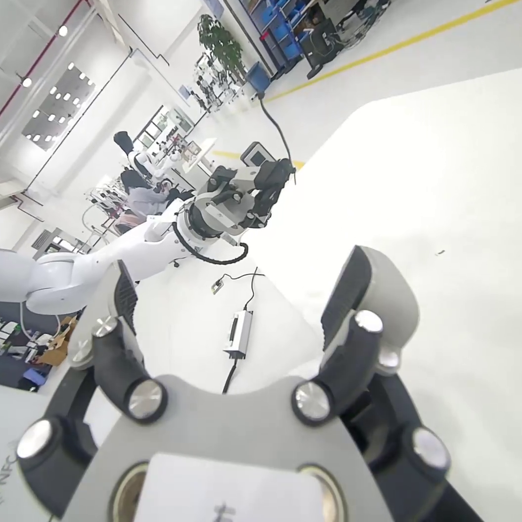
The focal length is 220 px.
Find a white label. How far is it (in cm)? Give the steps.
Position in the image: (181, 488)
Edge pixels: (143, 487), (321, 487)
Span in pixels = 321 − 143 = 178 px
True span ≈ 3.6 cm
Depth = focal length × true span ÷ span in pixels = 220 × 3.6 ÷ 178 = 4.4 cm
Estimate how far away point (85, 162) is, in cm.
587.4
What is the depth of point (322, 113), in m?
2.32
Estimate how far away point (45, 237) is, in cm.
550.3
